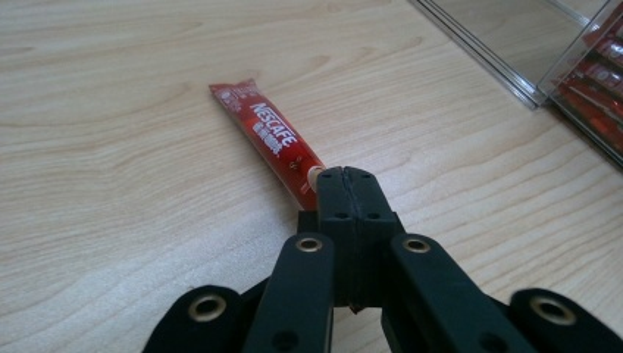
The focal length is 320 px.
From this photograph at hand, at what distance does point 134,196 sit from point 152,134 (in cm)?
3.6

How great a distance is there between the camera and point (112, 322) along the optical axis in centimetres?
10.9

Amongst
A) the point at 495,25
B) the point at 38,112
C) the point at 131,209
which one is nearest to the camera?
the point at 131,209

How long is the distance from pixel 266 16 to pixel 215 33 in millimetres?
43

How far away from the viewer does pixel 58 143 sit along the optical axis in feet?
0.487

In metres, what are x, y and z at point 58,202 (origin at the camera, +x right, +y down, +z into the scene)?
(-0.106, 0.011, 0.132)

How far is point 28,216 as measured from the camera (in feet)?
0.415

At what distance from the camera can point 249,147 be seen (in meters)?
0.161

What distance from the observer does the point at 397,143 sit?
0.576ft

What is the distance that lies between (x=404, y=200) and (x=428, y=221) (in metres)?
0.014

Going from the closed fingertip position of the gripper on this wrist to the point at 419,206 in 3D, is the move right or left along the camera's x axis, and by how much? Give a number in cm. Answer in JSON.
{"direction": "right", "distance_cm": 4.2}

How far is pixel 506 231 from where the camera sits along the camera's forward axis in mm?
151

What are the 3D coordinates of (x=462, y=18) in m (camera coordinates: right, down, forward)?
(0.125, -0.132, 0.263)

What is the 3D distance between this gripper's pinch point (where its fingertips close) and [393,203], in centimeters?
4.9

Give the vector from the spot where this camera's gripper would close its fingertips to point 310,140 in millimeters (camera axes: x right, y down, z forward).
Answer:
(-10, -27, 56)

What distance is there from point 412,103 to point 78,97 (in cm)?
18.8

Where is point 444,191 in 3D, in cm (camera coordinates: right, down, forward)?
(6.7, 0.8, 16.0)

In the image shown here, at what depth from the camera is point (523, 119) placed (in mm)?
202

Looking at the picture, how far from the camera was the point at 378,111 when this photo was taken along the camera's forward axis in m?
0.189

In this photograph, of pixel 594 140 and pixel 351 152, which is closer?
pixel 351 152

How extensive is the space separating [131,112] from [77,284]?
8.9 centimetres

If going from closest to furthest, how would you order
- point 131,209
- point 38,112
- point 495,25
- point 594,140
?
point 131,209, point 38,112, point 594,140, point 495,25

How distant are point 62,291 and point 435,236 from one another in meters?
0.149

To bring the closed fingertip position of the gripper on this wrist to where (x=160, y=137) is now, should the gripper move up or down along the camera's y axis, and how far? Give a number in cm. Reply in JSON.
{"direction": "up", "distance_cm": 2.7}

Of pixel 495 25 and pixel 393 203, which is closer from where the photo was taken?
pixel 393 203

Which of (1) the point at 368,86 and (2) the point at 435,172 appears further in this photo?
(1) the point at 368,86

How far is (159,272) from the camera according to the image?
0.120 metres
